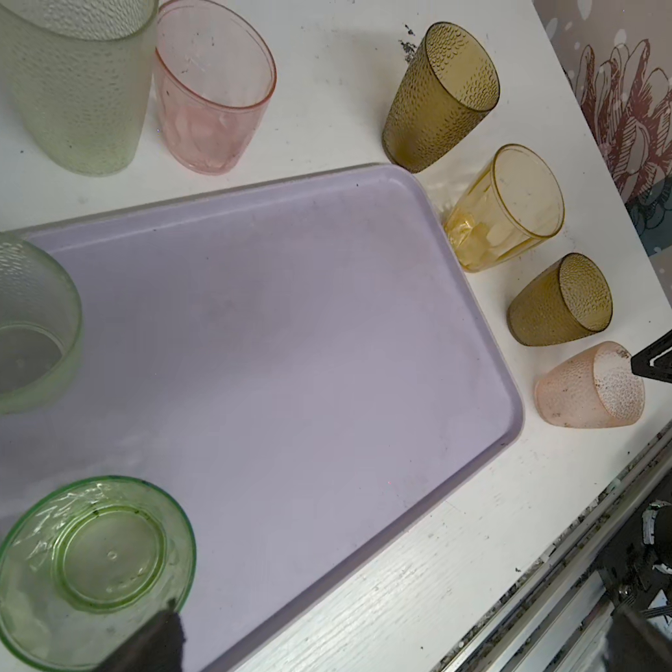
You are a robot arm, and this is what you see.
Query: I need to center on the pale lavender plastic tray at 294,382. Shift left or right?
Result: That's left.
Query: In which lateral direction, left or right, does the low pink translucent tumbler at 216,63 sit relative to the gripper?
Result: Left, judging by the image.
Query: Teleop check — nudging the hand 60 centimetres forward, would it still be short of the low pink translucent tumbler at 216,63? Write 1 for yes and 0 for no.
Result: 0
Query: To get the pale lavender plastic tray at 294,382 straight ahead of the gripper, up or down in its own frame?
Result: Move down.
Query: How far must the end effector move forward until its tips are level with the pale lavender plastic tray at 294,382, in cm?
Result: Approx. 23 centimetres.
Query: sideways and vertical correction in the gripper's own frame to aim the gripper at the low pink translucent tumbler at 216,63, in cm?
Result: Shift 12 centimetres left and 14 centimetres up.
